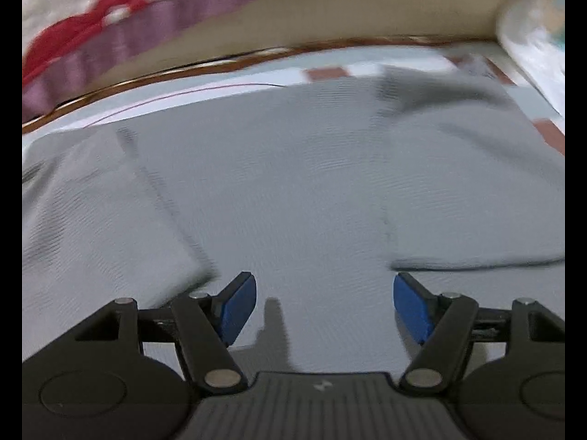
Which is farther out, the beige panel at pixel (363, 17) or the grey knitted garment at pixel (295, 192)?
beige panel
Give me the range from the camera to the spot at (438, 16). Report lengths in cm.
36.3
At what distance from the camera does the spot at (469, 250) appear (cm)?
21.2
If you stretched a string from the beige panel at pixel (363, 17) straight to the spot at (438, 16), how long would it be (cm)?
11.1
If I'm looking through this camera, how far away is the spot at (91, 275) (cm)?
19.0
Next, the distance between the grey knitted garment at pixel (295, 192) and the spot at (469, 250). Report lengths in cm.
13.0
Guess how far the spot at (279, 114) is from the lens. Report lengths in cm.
29.5
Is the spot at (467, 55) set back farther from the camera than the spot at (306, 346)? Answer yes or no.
yes
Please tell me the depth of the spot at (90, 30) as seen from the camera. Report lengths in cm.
27.2
